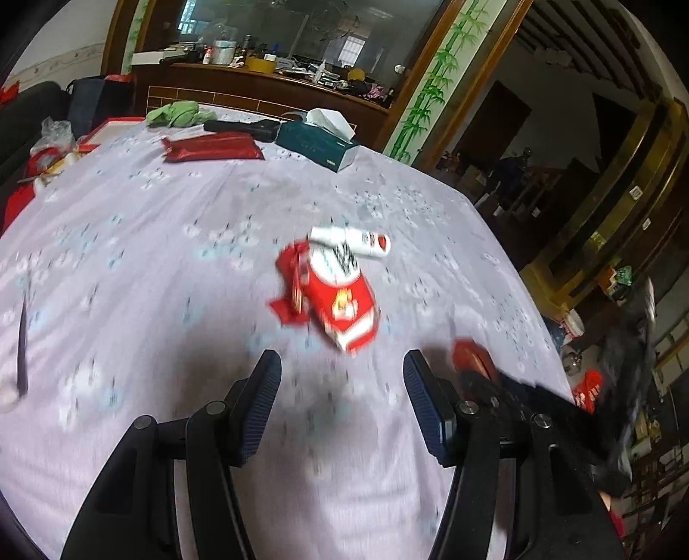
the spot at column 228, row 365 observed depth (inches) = 7.0
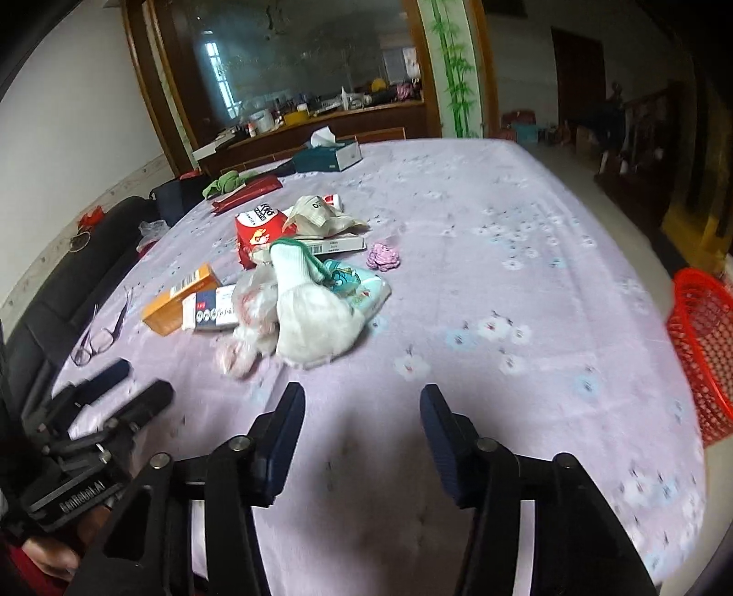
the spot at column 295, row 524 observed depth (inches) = 5.1
